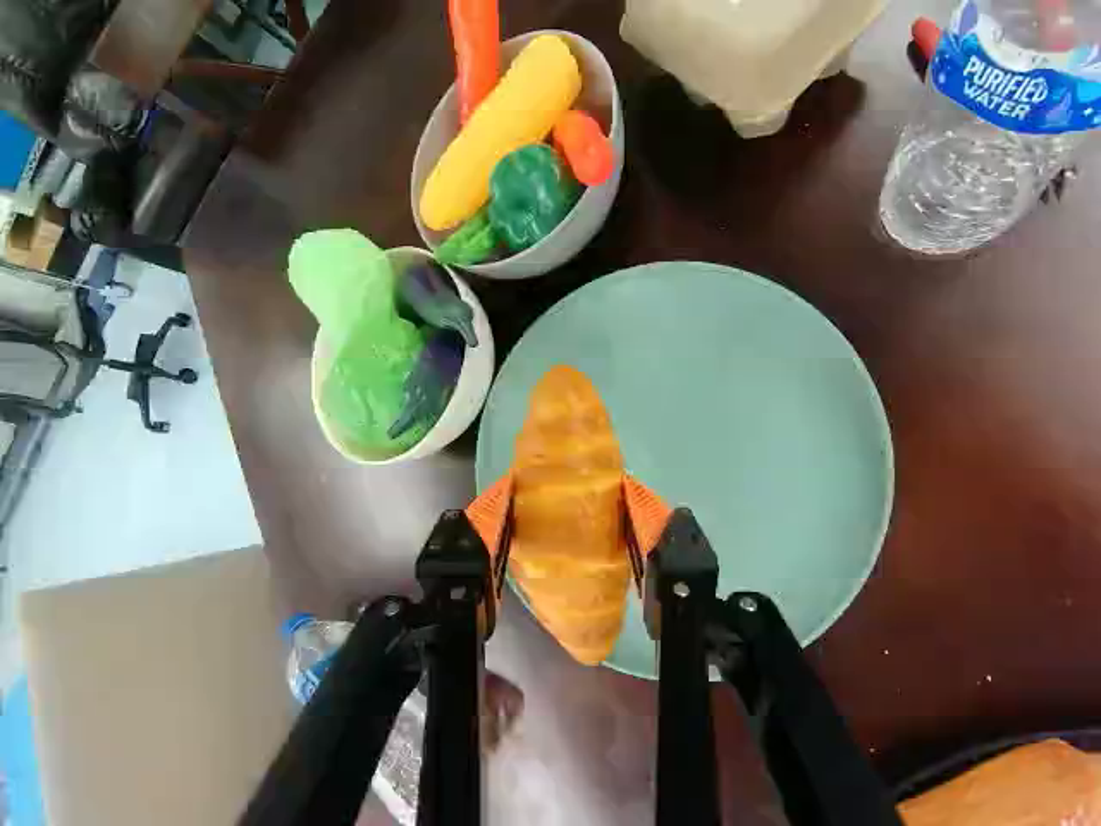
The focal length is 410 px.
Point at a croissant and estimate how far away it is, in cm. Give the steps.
Position in the image: (568, 517)
Endpoints: (567, 367), (572, 656)
Size in pixels = √((572 − 567)² + (656 − 367)²) = 289 px
Real size ≈ 13.1 cm
Depth = focal length × real size / size in pixels = 410 × 13.1 / 289 = 18.6 cm
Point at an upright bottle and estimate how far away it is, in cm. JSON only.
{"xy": [964, 181], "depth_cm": 16.7}
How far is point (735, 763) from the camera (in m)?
0.228
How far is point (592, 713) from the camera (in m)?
0.267
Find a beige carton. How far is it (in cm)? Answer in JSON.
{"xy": [740, 61], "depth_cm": 21.7}
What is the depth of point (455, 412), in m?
0.284
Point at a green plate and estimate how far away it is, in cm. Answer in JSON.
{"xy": [740, 448], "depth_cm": 24.1}
